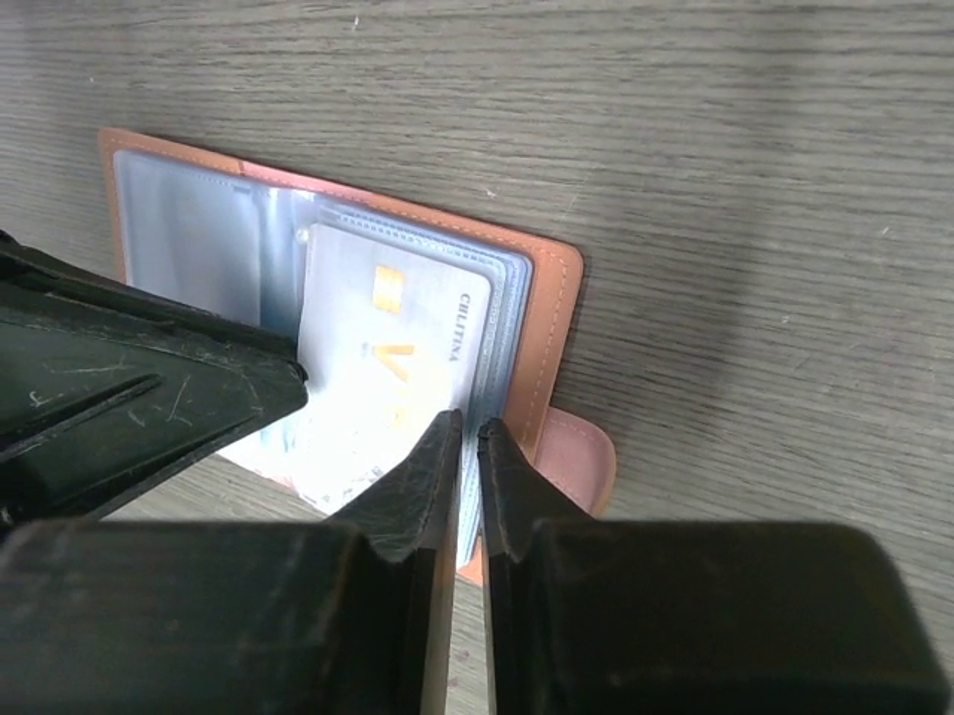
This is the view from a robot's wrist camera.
### Under 2 cm from my fingertips to the white credit card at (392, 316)?
A) No
B) Yes
A)

